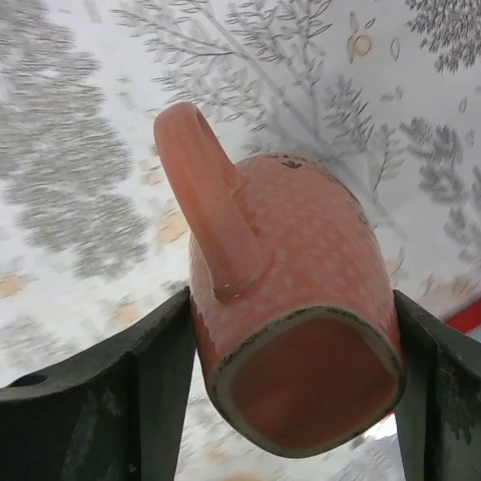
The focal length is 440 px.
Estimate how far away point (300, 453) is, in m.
0.11
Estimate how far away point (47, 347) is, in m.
0.24
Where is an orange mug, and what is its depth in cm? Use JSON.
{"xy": [299, 338], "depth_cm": 9.7}
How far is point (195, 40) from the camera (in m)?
0.18
